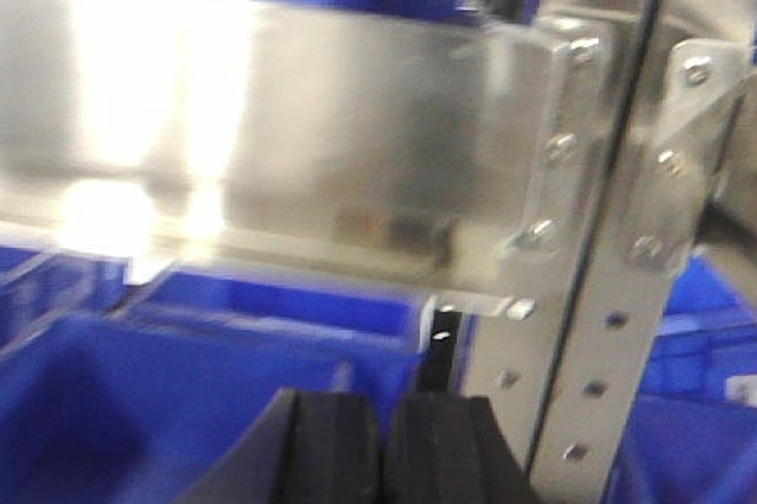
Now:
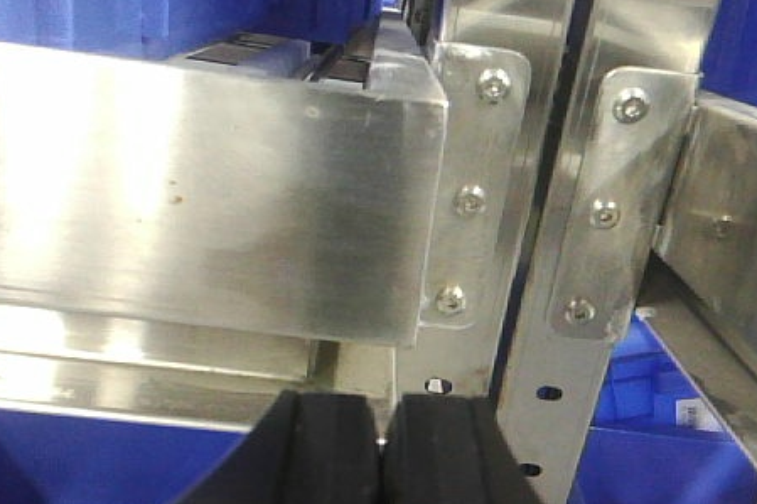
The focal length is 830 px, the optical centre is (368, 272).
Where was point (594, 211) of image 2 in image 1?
[661, 161]
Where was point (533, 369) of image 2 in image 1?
[602, 301]
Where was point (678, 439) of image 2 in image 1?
[727, 411]
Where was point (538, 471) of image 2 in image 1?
[598, 395]
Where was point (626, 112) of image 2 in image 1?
[690, 77]
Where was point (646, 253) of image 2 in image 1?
[704, 199]
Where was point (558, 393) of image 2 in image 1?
[622, 323]
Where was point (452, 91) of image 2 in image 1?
[549, 58]
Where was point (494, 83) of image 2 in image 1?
[583, 50]
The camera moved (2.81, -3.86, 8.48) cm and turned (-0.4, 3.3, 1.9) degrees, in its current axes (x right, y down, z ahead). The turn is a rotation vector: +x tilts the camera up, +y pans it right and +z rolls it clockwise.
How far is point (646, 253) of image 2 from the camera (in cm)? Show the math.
In image 1: (704, 199)
Lens distortion: small
With the camera's turn undone = (704, 199) rotated by (0.4, -3.3, -1.9) degrees = (647, 185)
Parallax in y = 185 − 253 = -68 px
Pixels from centre = 185 − 272 = -87 px
Depth = (focal length × move down − pixels from centre × move ahead) / parallax = (830 × (-3.86) − (-87) × 8.48) / (-68) = (-3203.8 − (-737.76)) / (-68) = -2466.04 / (-68) = 36.3 cm
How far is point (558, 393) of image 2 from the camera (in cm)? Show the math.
In image 1: (622, 323)
Lens distortion: small
With the camera's turn undone = (622, 323) rotated by (0.4, -3.3, -1.9) degrees = (572, 309)
Parallax in y = 309 − 393 = -84 px
Pixels from centre = 309 − 272 = 37 px
Depth = (focal length × move down − pixels from centre × move ahead) / parallax = (830 × (-3.86) − 37 × 8.48) / (-84) = (-3203.8 − 313.76) / (-84) = -3517.56 / (-84) = 41.9 cm
